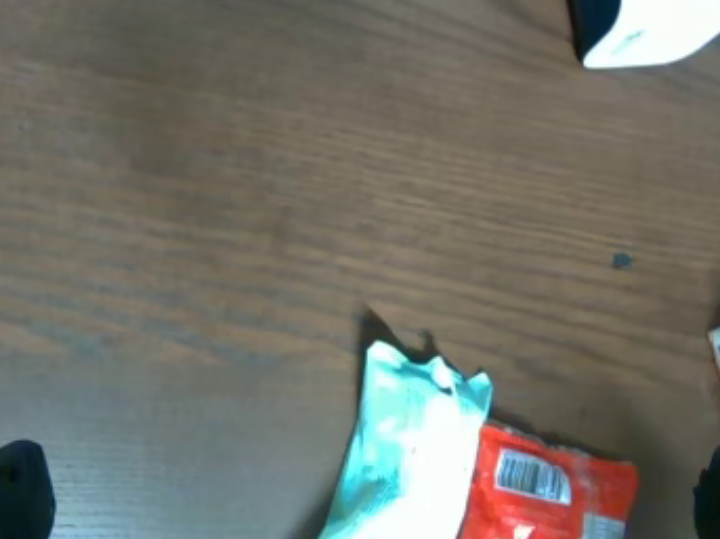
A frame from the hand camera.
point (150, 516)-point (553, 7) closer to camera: point (150, 516)
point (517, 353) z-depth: 40.4 centimeters
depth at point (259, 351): 35.9 centimeters
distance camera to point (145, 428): 34.0 centimeters
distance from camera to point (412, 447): 34.6 centimeters
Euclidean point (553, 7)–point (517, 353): 22.4 centimeters
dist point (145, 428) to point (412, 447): 13.2 centimeters
